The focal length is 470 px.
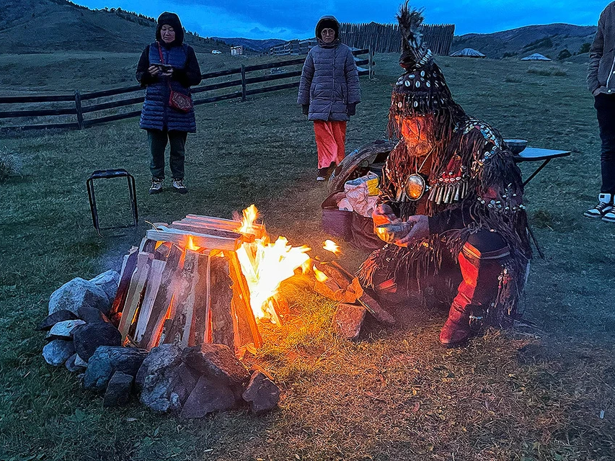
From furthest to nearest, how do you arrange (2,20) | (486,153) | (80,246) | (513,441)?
1. (2,20)
2. (80,246)
3. (486,153)
4. (513,441)

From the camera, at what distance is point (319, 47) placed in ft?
23.1

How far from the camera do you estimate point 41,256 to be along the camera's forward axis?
15.7ft

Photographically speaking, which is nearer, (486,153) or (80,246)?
(486,153)

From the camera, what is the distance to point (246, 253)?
11.3 feet

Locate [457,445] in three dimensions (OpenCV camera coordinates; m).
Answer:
(0.75, 1.07, 2.37)

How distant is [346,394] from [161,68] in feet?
16.6

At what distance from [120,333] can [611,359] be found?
3082mm

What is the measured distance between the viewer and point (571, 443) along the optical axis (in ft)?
7.66

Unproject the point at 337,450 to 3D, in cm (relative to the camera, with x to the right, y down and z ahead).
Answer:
(15, 110, 236)

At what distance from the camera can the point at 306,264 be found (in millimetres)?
3821

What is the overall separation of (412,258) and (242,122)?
33.7ft

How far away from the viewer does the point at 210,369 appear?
2.63 meters

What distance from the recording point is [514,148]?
395cm

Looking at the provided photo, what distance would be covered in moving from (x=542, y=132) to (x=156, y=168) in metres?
8.06

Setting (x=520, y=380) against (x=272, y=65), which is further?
(x=272, y=65)

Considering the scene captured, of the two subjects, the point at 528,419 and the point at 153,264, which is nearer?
the point at 528,419

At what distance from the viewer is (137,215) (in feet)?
18.2

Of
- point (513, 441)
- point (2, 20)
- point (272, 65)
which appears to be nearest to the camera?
point (513, 441)

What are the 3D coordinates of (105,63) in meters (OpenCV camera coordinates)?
(-13.62, -11.26, 31.74)

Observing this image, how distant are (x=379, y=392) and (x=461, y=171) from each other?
4.75 feet

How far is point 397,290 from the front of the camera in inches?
137

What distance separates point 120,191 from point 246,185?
1.92m
